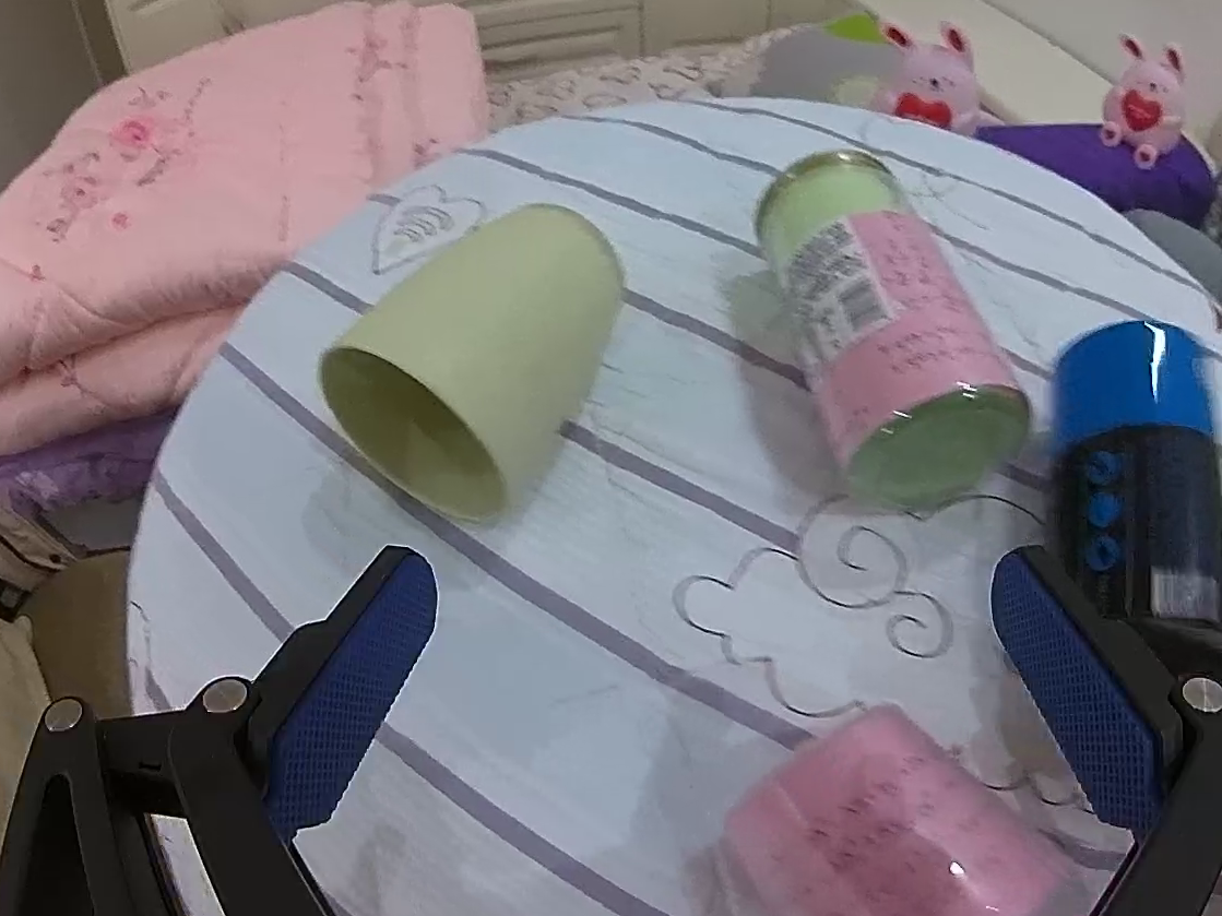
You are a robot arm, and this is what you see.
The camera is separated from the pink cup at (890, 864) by 10.7 cm.
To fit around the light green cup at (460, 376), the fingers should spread 6.8 cm.
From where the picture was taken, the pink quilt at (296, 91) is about 86.2 cm away.
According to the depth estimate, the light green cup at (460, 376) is 18.1 cm from the camera.
